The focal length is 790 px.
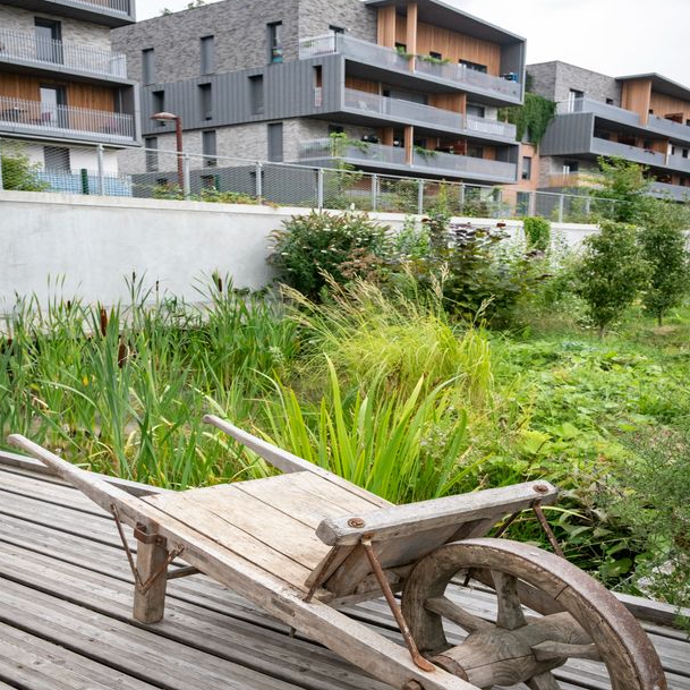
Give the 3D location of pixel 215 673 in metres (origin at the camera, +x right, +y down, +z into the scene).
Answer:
(-0.42, 1.06, 2.54)

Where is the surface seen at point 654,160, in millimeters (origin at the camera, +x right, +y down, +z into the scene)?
(18528, -11052, 47498)

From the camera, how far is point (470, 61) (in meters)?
37.7

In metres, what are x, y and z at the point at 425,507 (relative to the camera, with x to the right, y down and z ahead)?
(0.21, 0.43, 2.10)

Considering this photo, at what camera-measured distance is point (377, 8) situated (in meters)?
33.2

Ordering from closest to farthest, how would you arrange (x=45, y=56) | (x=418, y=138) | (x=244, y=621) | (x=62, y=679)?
(x=62, y=679) < (x=244, y=621) < (x=45, y=56) < (x=418, y=138)

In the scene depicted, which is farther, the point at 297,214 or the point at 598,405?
the point at 297,214

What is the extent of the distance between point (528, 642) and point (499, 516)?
0.39 meters

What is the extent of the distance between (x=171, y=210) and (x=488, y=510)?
11622 mm

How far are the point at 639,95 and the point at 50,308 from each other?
48.5 m

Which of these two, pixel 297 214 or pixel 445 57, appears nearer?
pixel 297 214

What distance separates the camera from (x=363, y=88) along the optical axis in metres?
32.4

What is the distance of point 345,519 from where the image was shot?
1.97 meters

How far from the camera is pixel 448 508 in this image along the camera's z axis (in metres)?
2.10

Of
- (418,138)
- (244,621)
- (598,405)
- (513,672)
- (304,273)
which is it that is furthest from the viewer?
(418,138)

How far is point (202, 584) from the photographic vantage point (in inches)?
128

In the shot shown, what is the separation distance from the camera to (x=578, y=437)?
187 inches

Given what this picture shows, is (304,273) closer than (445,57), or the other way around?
(304,273)

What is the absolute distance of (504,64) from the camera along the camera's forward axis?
3920cm

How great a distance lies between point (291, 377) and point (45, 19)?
2291cm

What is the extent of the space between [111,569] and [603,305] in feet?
29.1

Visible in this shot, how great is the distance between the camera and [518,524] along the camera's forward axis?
13.4 feet

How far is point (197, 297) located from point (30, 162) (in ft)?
11.0
